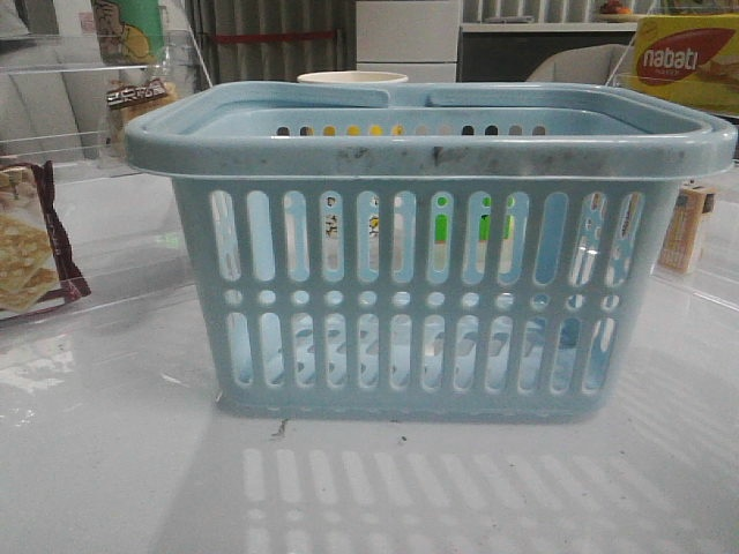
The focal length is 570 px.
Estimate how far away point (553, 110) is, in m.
0.46
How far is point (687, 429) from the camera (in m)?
0.35
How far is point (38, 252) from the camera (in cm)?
47.1
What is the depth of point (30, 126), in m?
1.48
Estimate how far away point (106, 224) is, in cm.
70.7
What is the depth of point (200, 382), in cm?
39.9
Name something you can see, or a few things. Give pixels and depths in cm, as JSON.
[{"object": "bagged bread in clear wrapper", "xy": [127, 99], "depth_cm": 54.4}, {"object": "yellow nabati wafer box", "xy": [692, 60], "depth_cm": 58.7}, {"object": "brown cracker snack bag", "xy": [38, 267], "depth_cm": 47.1}, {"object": "beige small carton box", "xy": [698, 200], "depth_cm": 52.2}, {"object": "green cartoon snack box", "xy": [128, 32], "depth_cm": 58.6}, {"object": "beige armchair background", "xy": [602, 65], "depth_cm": 163.0}]
